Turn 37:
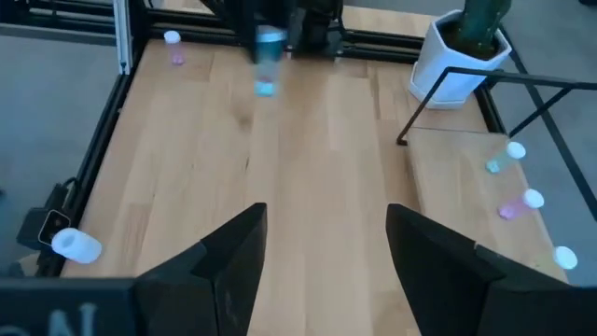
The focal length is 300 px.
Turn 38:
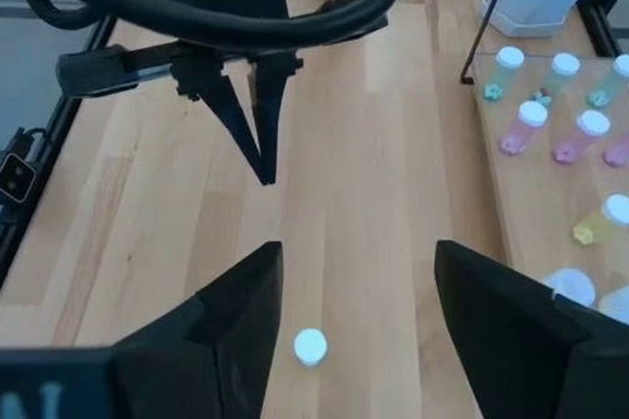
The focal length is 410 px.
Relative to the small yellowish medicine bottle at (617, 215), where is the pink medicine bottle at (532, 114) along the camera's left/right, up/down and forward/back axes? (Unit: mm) 43 millimetres to the left, then 95 millimetres up, then 56 millimetres forward.
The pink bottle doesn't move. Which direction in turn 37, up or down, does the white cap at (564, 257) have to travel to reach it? Up.
